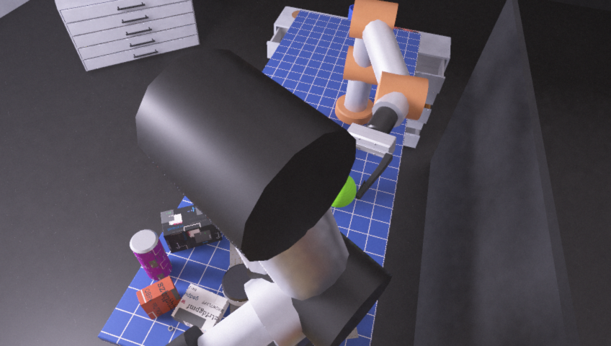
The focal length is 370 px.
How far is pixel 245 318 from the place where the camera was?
380 mm

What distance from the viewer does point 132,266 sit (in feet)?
5.188

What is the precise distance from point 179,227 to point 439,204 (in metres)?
1.171

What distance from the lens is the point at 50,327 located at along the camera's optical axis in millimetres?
1409

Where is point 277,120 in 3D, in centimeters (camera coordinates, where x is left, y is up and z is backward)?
(1.7, 3.1, -21.8)

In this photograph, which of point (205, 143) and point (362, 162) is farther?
point (362, 162)

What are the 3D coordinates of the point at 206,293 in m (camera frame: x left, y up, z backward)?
(0.206, -0.251, -0.776)

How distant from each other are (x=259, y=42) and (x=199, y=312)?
2.332 metres

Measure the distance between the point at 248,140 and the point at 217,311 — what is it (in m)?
0.636

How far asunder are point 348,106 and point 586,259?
143.5 centimetres

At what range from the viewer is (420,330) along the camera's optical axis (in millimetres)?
1401

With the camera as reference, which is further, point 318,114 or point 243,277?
point 243,277

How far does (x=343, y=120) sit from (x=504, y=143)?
1.515 feet

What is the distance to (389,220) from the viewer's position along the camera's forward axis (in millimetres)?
953

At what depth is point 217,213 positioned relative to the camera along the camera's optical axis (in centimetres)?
22.4

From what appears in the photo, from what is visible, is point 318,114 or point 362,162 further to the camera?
point 362,162

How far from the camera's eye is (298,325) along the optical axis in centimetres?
36.7

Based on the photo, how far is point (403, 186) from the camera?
6.377 feet

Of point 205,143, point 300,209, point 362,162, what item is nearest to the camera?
point 205,143

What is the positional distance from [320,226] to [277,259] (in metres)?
0.044

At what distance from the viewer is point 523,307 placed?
72.2 cm

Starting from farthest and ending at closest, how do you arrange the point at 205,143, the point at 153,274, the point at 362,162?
the point at 362,162 → the point at 153,274 → the point at 205,143

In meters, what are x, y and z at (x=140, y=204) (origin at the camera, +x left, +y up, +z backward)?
(0.786, -0.150, -1.781)
